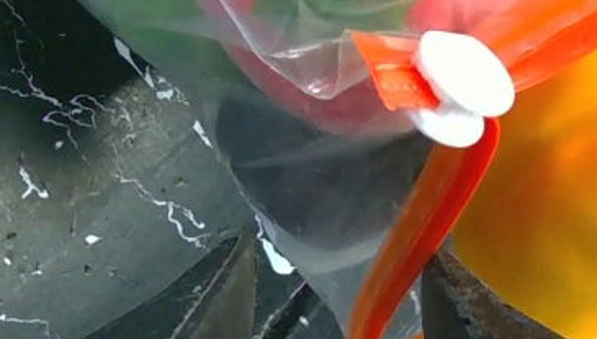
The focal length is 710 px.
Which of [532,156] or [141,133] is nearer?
[532,156]

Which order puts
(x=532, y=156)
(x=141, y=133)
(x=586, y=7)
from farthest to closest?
(x=141, y=133), (x=532, y=156), (x=586, y=7)

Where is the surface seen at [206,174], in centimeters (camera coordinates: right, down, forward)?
(-4.2, 0.2, 33.6)

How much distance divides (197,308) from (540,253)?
7.2 cm

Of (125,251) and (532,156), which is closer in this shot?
(532,156)

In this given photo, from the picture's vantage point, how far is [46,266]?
0.299 metres

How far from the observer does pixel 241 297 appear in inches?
4.90

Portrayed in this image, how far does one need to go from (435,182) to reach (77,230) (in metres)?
0.219

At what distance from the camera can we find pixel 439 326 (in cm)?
10.2

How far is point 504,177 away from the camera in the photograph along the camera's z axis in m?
0.141

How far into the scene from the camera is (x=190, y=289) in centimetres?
11.3

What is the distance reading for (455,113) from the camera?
0.328ft

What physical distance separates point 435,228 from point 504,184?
0.080ft

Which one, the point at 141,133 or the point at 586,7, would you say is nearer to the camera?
the point at 586,7

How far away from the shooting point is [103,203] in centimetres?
31.0

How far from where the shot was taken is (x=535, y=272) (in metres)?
0.140

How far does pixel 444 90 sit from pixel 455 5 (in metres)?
0.019

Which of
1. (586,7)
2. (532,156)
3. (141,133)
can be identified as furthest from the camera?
(141,133)

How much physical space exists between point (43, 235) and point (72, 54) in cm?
7.5

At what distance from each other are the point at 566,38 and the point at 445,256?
4.6 centimetres

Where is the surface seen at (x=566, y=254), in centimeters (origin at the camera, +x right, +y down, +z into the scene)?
(5.2, 1.7, 13.5)

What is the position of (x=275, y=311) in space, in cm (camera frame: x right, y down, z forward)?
(-1.1, 7.4, 37.1)

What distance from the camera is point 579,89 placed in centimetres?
13.1
